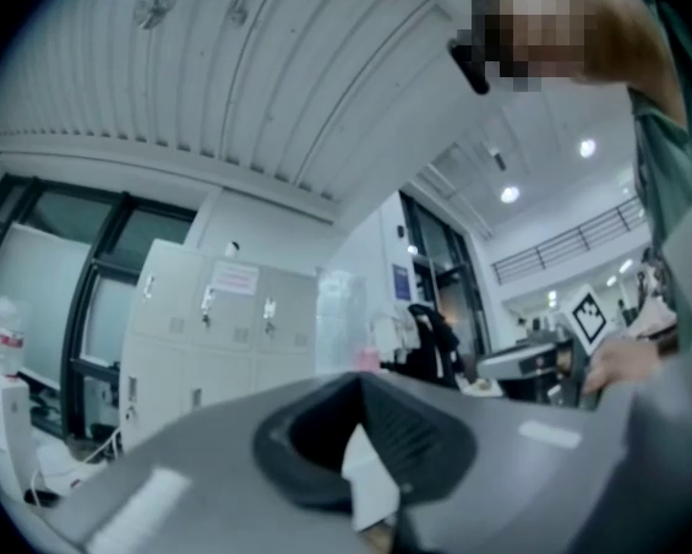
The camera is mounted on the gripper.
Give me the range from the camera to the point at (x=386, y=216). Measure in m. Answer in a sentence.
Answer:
The picture puts the point at (x=386, y=216) at a depth of 2.58 m.
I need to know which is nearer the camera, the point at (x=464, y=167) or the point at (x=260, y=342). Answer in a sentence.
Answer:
Of the point at (x=260, y=342) and the point at (x=464, y=167), the one nearer the lens is the point at (x=260, y=342).
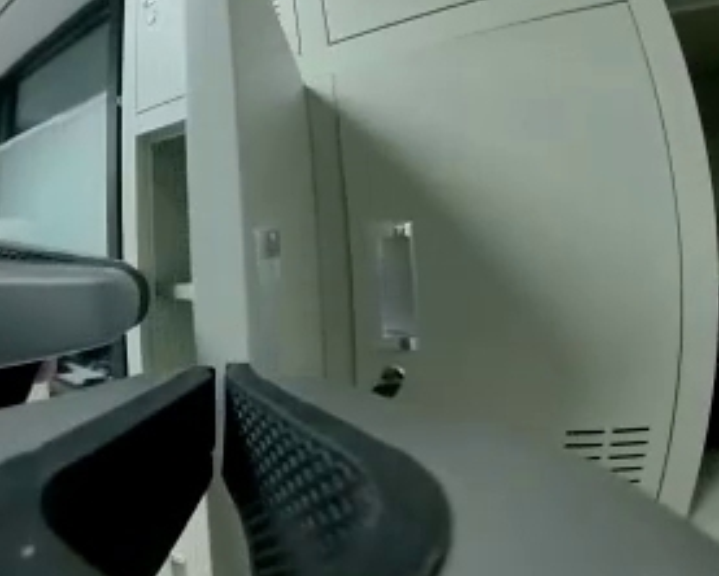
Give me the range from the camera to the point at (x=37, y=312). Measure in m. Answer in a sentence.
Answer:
The picture puts the point at (x=37, y=312) at a depth of 0.09 m.
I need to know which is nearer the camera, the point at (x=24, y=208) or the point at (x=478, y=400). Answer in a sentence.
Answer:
Of the point at (x=478, y=400) and the point at (x=24, y=208), the one nearer the lens is the point at (x=478, y=400).
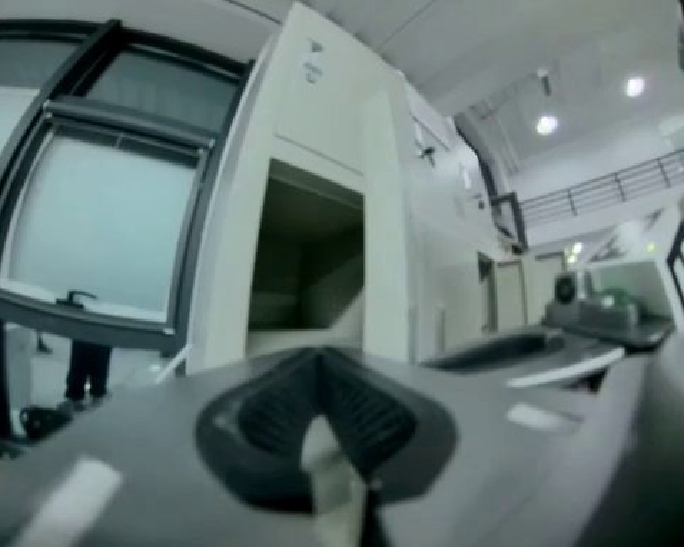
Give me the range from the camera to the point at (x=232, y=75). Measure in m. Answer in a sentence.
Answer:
The picture puts the point at (x=232, y=75) at a depth of 0.88 m.
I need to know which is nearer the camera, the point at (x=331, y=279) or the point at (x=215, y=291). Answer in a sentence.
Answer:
Of the point at (x=215, y=291) and the point at (x=331, y=279), the one nearer the lens is the point at (x=215, y=291).
